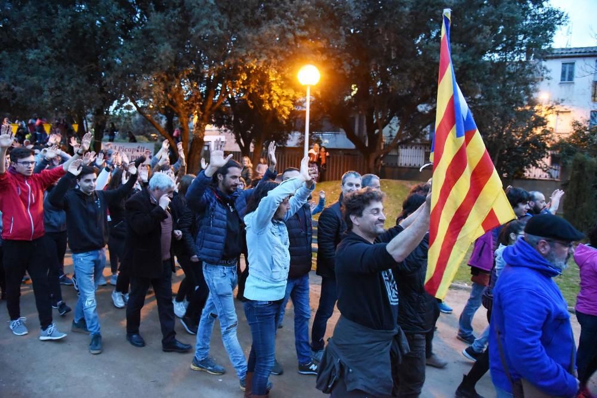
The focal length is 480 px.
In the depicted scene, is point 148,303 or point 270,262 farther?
point 148,303

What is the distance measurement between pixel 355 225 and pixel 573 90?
103ft

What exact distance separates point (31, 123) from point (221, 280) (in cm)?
1728

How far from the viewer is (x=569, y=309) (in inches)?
281

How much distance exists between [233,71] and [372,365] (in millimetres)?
13845

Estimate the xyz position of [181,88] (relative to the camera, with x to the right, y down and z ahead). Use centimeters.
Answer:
(-371, -351, 1533)

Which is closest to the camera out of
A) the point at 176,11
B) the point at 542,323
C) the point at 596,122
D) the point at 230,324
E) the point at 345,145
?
the point at 542,323

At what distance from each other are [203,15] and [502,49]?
37.0ft

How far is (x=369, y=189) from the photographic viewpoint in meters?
3.07

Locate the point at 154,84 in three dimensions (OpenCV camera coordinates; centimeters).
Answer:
(-409, -325, 1375)

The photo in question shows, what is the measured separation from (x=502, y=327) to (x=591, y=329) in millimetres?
1987

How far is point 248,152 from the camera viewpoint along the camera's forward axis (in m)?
24.3

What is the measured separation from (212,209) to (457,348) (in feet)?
11.0

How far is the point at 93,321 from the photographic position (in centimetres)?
516

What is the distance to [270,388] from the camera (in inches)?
173

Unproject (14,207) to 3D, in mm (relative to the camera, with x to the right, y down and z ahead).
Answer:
(-3006, 95, 5117)

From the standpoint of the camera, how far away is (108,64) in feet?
47.2

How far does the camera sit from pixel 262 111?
20.4 m

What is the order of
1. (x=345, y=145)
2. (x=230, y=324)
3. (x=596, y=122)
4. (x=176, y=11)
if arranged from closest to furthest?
1. (x=230, y=324)
2. (x=176, y=11)
3. (x=596, y=122)
4. (x=345, y=145)

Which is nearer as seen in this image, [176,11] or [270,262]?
[270,262]

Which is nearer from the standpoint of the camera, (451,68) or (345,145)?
(451,68)

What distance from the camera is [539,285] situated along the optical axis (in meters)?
2.67

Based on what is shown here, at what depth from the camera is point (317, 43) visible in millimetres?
15375
